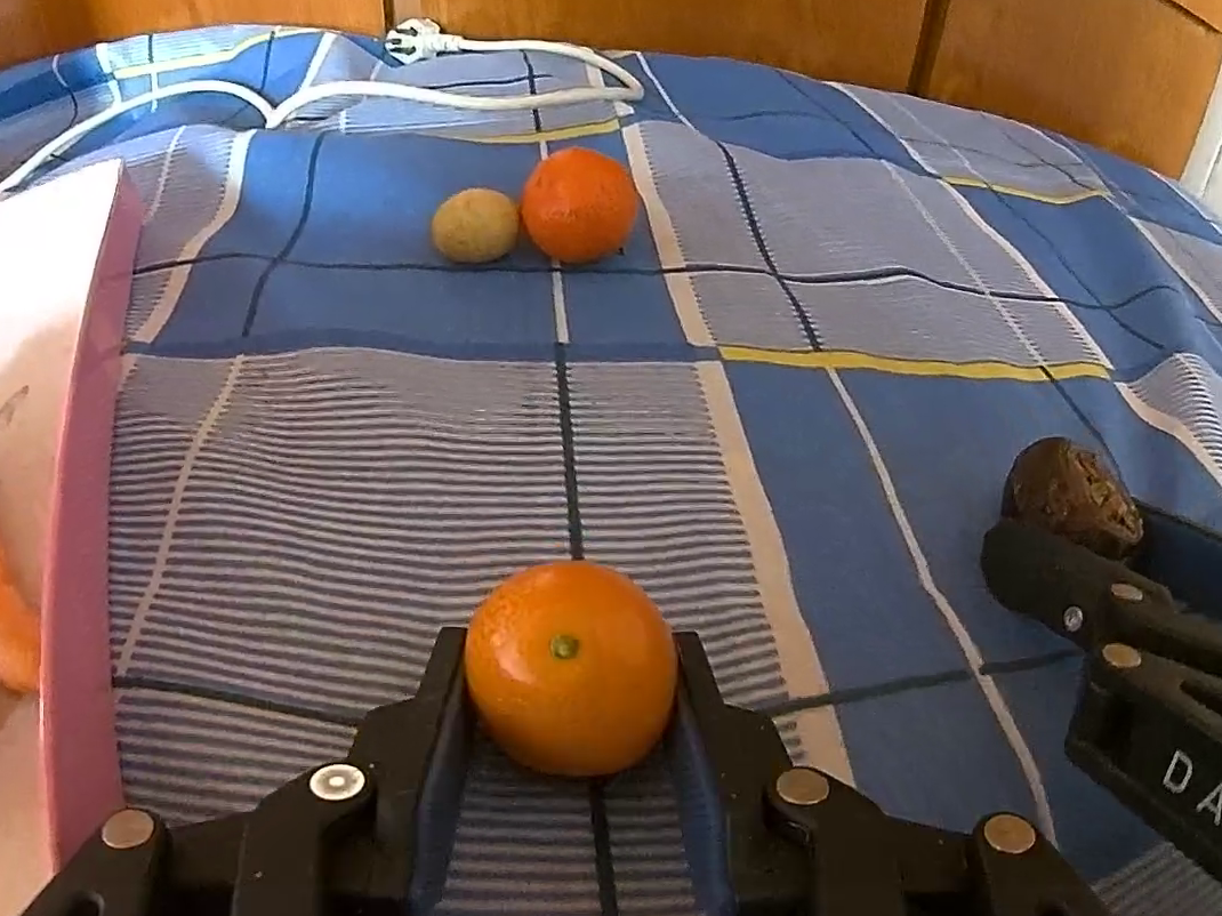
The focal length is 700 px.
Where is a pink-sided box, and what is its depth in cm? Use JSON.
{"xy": [87, 414], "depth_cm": 13.4}
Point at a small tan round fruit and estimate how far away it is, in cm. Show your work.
Location: (474, 226)
Endpoints: (429, 226), (520, 226)
Size in the image = 520 - 429 = 91 px
Actual size ≈ 2.9 cm
Distance = focal length * actual size / size in the image = 700 * 2.9 / 91 = 22.3 cm
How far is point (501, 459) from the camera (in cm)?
16.2
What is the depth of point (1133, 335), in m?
0.22
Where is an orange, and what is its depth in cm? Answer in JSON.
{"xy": [573, 683], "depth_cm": 9.2}
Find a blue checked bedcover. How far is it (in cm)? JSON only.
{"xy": [802, 260], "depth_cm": 23.2}
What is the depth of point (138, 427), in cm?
16.0
